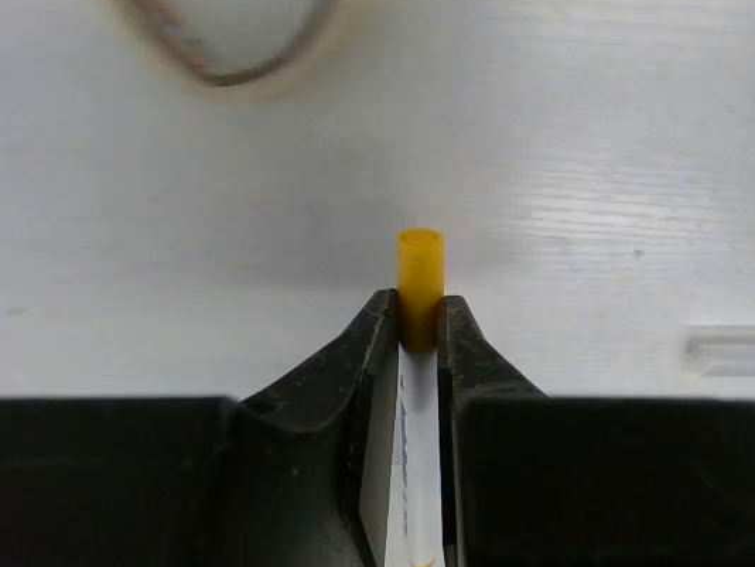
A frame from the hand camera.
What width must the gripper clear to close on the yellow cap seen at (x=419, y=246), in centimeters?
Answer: ~1.1 cm.
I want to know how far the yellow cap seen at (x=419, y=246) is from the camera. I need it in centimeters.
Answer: ~13.3 cm.
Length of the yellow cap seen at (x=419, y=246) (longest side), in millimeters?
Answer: ~31 mm.
